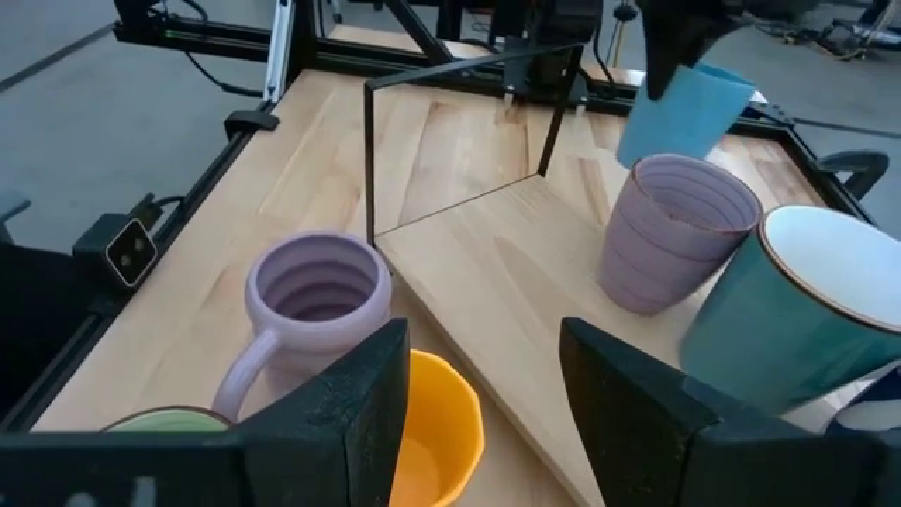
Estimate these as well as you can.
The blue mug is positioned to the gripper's right.
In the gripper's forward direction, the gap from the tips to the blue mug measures 0.303 m.
